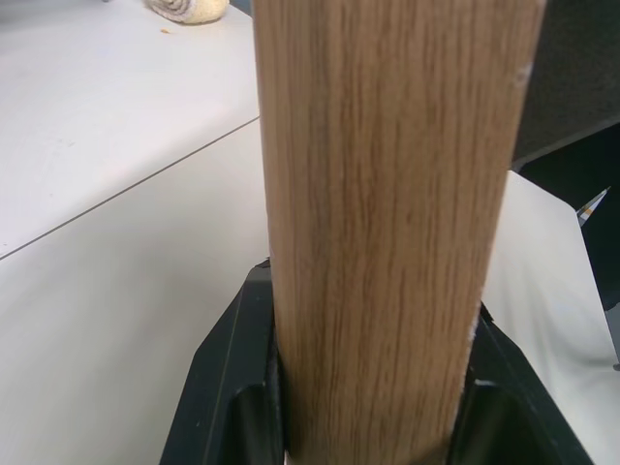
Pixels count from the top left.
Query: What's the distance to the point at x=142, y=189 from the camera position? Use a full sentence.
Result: Along the camera's viewing axis, the point at x=142, y=189 is 29.0 cm out.
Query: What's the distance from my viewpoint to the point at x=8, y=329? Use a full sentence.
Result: From the lens, the point at x=8, y=329 is about 18.9 cm away.
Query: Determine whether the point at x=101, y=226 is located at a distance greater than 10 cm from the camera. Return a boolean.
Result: True
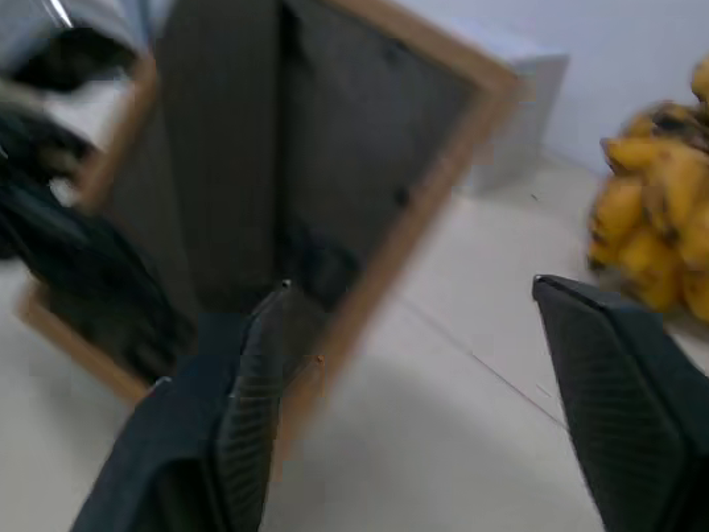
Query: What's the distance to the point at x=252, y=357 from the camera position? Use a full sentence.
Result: Along the camera's viewing axis, the point at x=252, y=357 is 7.4 cm out.
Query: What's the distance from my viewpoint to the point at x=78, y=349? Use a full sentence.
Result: From the lens, the point at x=78, y=349 is about 23.0 cm away.
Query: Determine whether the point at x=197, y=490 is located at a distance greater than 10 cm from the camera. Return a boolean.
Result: False
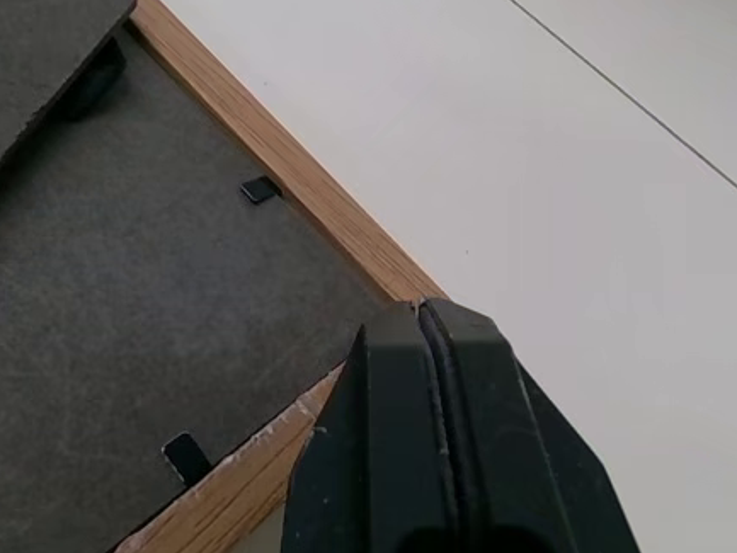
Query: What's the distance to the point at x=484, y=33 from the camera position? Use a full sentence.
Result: Along the camera's viewing axis, the point at x=484, y=33 is 23.1 cm out.
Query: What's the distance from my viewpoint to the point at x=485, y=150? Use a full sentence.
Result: From the lens, the point at x=485, y=150 is about 19.5 cm away.
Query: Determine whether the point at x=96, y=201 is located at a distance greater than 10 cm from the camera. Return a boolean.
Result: True
